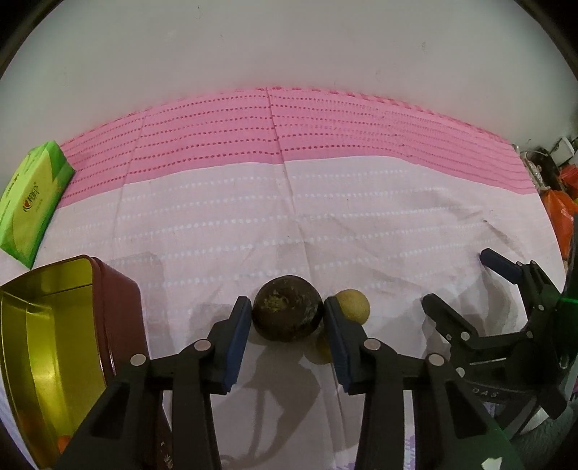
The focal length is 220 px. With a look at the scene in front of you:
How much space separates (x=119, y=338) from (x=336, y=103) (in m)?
0.319

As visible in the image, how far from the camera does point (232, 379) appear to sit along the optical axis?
0.070 meters

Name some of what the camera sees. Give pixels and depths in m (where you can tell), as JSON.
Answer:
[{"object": "dark round wrinkled fruit", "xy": [287, 312], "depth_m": 0.112}, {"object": "open gold tin", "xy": [47, 346]}]

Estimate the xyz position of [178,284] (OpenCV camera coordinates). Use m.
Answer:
(-0.074, 0.026, 0.138)

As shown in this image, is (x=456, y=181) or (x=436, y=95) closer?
(x=456, y=181)

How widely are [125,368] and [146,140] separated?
0.758ft

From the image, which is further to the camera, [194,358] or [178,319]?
[178,319]

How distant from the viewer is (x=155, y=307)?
12.9 cm

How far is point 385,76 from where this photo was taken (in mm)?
233

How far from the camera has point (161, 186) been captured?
16.8 centimetres

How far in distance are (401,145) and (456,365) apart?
0.234 m

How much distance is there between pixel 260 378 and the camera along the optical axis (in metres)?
0.119

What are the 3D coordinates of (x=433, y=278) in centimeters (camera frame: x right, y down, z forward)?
(12.2, 2.7, 15.6)

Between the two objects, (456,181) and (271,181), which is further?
(456,181)

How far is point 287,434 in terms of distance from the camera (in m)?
0.104

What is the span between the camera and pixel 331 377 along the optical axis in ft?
0.402

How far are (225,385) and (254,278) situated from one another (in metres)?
0.085

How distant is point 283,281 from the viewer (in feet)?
0.400
